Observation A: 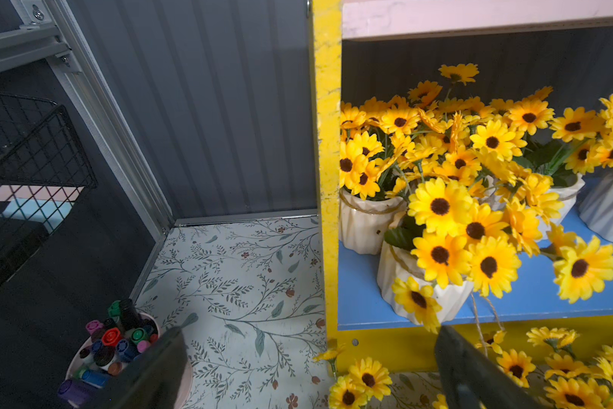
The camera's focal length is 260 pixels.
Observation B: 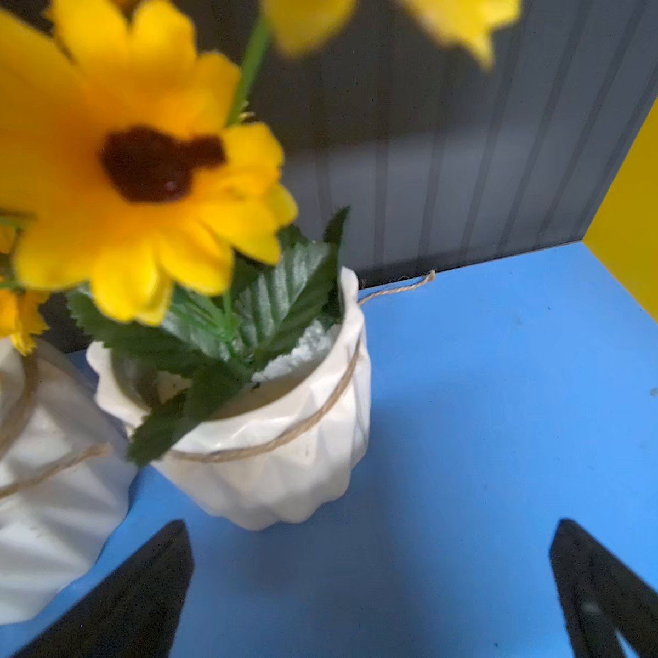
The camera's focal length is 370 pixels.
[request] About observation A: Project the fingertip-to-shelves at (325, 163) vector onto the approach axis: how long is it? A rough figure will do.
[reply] 8 centimeters
